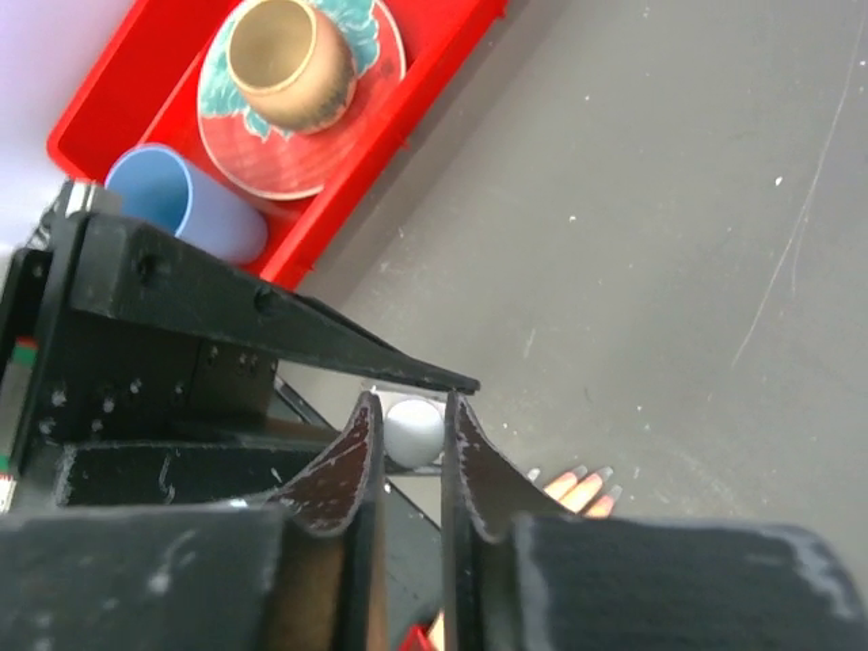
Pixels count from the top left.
Question: A puck slides from the blue cup at x=164, y=190 horizontally toward the right border of the image. Will it go over the image's central vertical line?
A) no B) yes
Answer: B

Question: Is a leftward sweep from the image centre the one that risks meeting the brown cup at x=288, y=53?
A) no B) yes
Answer: B

Question: Scanning the gripper right-to-left across the camera view, does it line up with the blue cup at x=164, y=190 before or after crossing where it is now?
A) before B) after
Answer: B

Question: Would the brown cup at x=288, y=53 have to move rightward in the picture to reach its centre?
A) yes B) no
Answer: A

